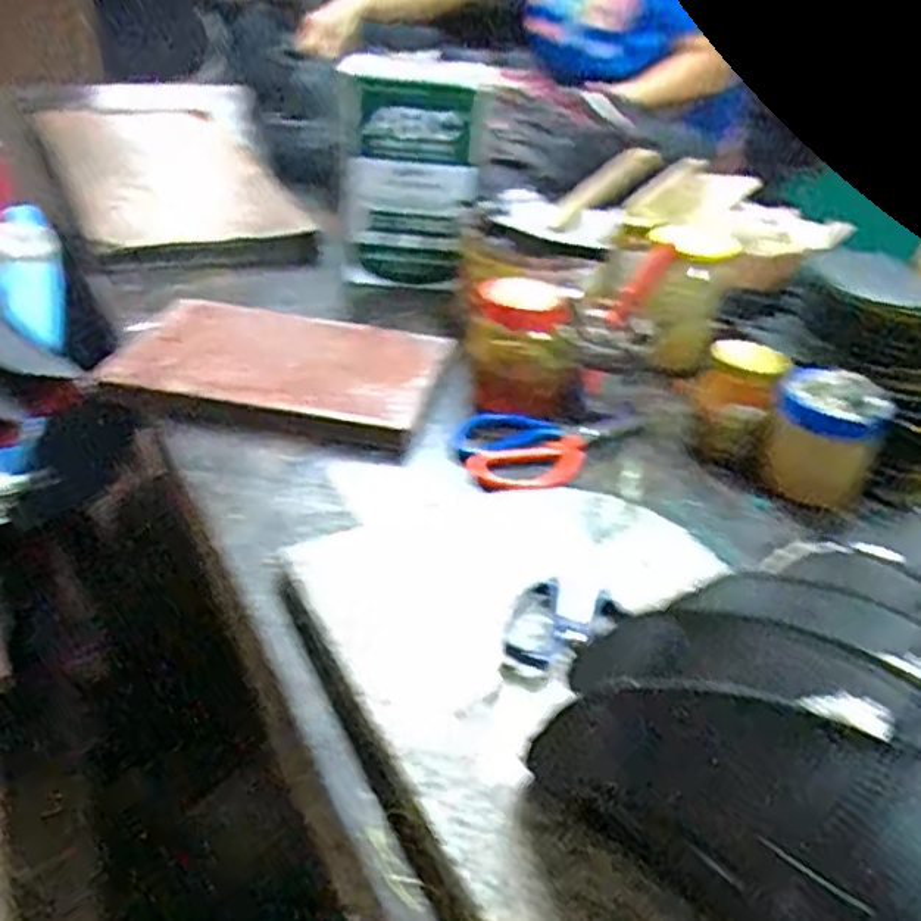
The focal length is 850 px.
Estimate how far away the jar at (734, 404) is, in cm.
71.5
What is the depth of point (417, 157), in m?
0.90
